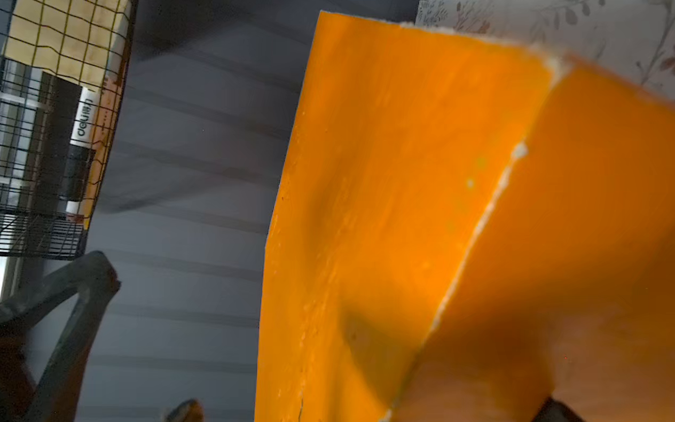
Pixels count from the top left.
The depth of the spot at 170,120 is 426 millimeters.
The range from the camera to the spot at 240,357 is 461 millimeters.
The vector from the spot at 456,173 to the spot at 170,120 has a length of 424 millimeters.
